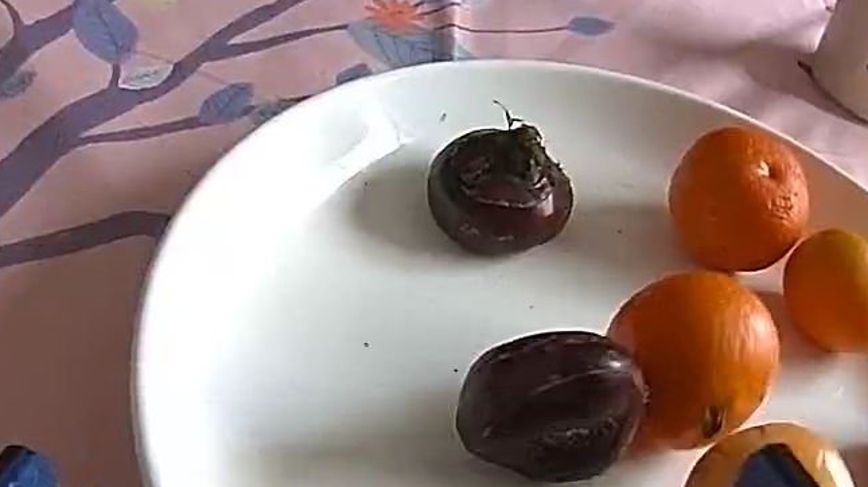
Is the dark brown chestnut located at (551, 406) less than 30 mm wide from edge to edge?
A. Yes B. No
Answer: B. No
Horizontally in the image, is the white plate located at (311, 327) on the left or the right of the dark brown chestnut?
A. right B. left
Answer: B. left
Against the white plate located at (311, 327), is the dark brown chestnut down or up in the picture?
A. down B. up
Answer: A. down
